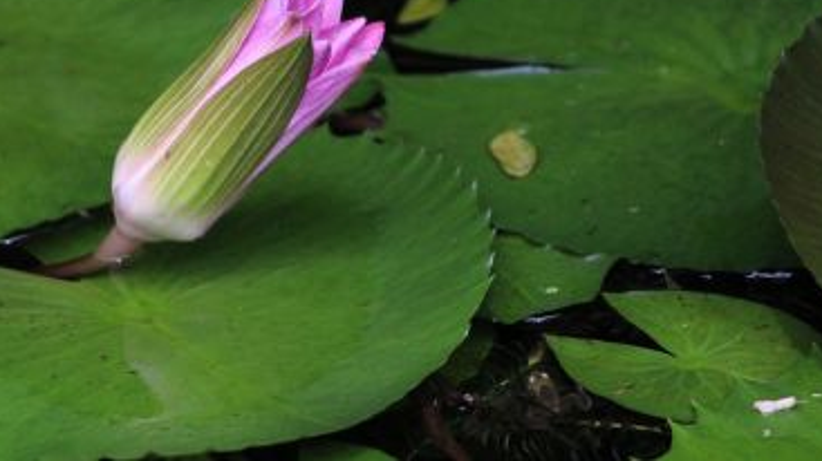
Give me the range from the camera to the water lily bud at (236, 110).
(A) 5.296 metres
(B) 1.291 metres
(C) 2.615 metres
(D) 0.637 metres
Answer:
(D) 0.637 metres
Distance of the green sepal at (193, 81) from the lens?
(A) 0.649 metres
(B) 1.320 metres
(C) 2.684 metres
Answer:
(A) 0.649 metres
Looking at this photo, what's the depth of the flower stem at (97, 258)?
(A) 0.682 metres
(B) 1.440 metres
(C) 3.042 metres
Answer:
(A) 0.682 metres
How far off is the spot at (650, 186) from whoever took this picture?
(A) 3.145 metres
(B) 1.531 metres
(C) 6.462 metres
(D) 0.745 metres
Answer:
(D) 0.745 metres
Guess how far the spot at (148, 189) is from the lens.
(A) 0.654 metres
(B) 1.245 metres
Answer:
(A) 0.654 metres
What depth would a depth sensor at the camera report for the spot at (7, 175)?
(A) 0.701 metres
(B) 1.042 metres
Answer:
(A) 0.701 metres
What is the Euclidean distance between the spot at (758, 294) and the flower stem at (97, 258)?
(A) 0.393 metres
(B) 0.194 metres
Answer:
(B) 0.194 metres
